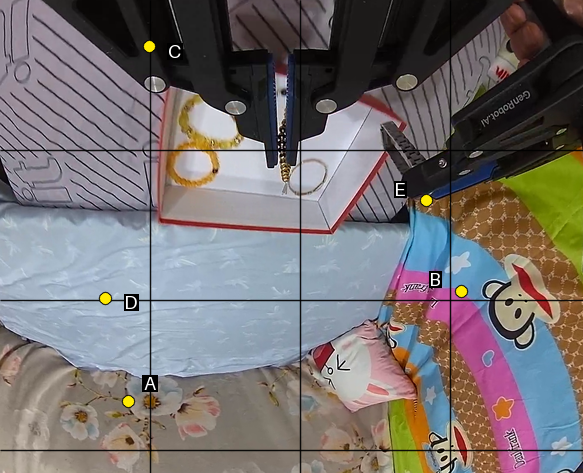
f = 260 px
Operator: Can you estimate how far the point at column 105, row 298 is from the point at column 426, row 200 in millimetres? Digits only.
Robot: 661
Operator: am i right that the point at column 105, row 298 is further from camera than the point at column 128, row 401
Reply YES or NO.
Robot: NO.
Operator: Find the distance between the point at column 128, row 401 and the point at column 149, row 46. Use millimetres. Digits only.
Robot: 1095
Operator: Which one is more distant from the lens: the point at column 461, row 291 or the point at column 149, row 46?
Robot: point at column 461, row 291
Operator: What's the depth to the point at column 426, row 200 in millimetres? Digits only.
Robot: 448
